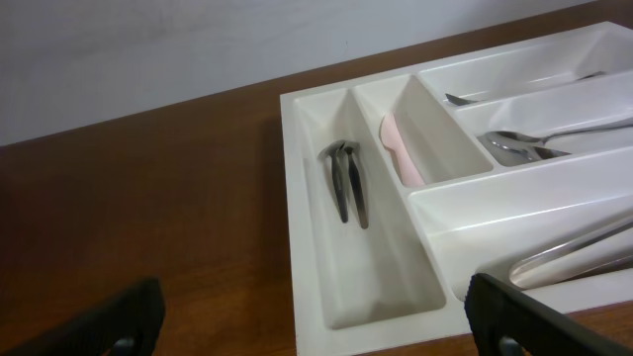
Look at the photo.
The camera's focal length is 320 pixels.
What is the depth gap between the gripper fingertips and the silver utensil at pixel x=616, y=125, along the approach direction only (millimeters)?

257

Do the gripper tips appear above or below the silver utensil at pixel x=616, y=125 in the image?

below

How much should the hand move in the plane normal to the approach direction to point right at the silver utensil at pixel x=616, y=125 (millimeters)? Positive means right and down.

[316, 25]

